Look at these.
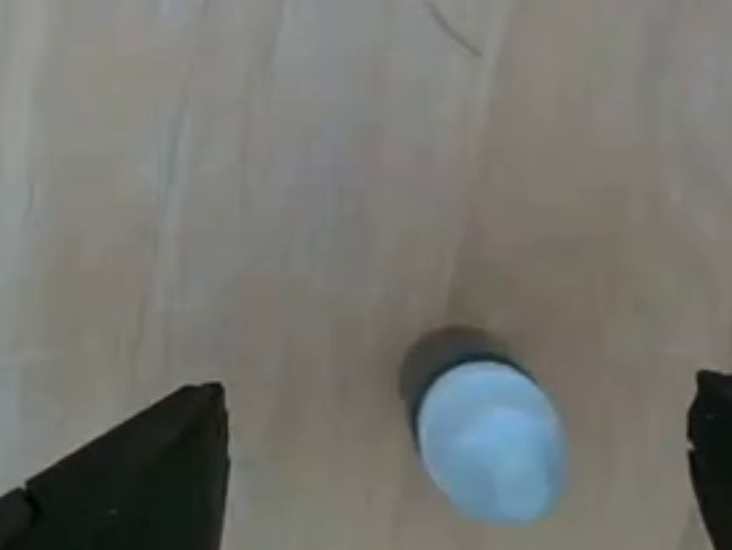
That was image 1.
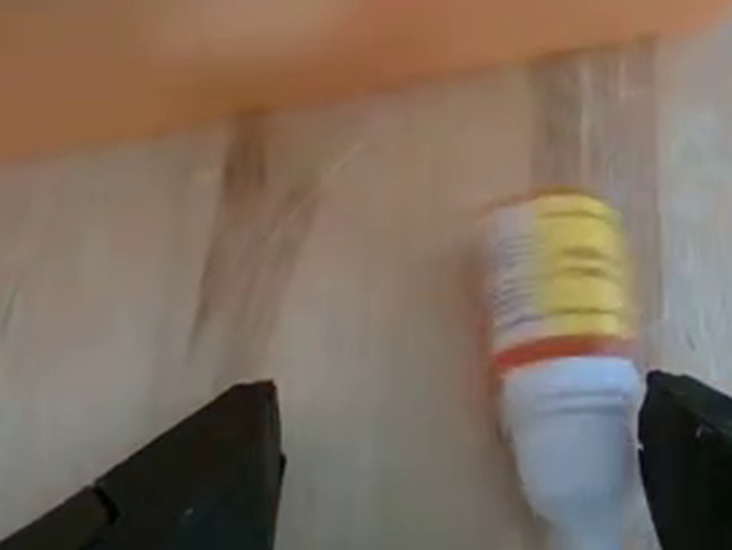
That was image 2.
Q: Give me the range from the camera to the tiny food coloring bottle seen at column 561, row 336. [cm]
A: 11.1
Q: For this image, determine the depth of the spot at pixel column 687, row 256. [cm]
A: 13.9
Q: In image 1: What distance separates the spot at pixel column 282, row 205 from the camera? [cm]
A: 14.1
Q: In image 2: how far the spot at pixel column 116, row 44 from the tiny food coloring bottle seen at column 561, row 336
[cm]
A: 6.4
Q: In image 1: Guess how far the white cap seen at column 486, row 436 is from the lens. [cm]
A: 10.3
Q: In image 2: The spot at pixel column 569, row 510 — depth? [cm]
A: 10.8
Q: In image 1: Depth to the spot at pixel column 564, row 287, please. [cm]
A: 14.4
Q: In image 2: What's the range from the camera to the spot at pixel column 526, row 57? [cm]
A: 13.9
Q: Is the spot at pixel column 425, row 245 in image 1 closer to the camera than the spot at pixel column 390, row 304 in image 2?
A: no
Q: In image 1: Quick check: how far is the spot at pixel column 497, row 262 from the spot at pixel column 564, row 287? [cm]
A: 1.2
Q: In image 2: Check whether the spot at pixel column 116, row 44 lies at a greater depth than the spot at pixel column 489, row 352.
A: no
